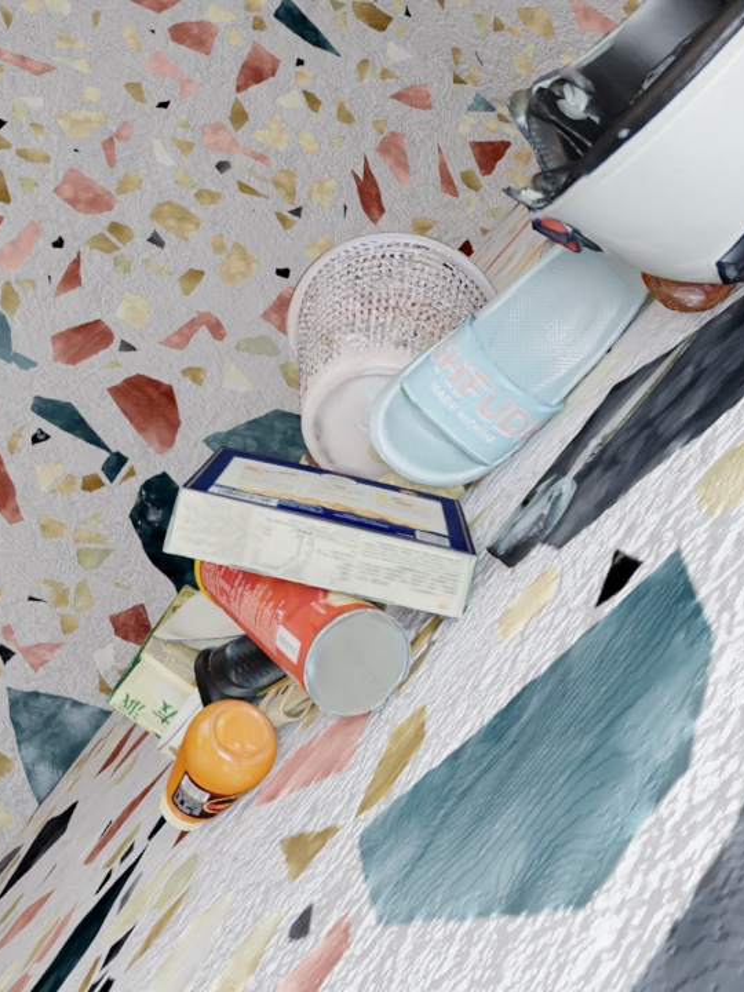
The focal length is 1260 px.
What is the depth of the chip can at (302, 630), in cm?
82.8
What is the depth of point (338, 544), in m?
0.799
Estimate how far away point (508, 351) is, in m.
0.885
